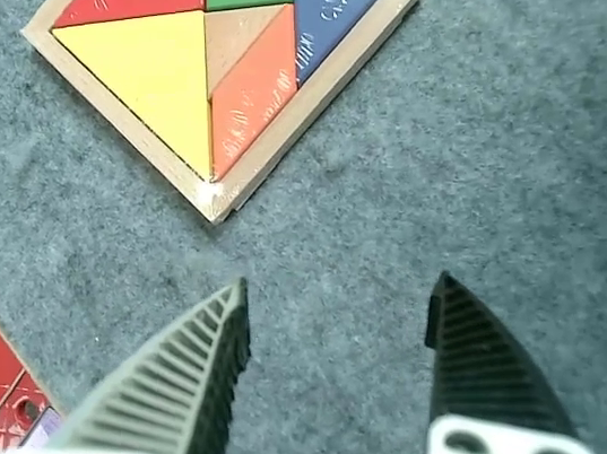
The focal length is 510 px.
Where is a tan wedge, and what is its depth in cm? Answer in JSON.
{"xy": [240, 37], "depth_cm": 22.2}
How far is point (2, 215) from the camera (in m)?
0.251
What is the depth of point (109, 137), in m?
0.242
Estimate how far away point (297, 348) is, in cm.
21.6
